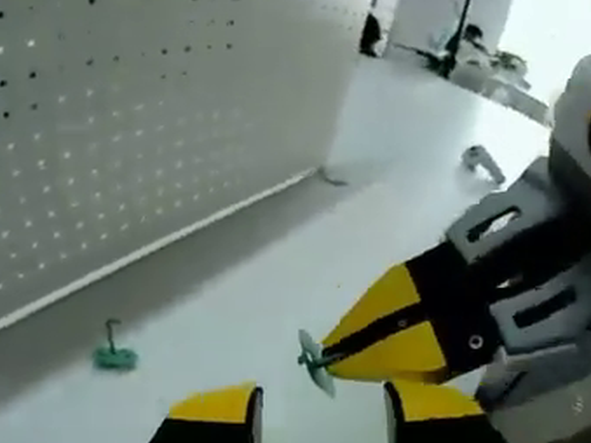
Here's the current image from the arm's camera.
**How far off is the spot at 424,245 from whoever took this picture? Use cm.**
Somewhere near 53.7cm.

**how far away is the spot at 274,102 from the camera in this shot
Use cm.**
I'd say 47.0cm.

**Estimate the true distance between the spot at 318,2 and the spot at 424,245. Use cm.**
It comes to 38.0cm.

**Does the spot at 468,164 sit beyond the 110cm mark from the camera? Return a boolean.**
false

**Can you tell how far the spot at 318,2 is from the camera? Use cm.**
The spot at 318,2 sits about 41.9cm away.

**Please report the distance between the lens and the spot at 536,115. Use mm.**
I'd say 2532mm.

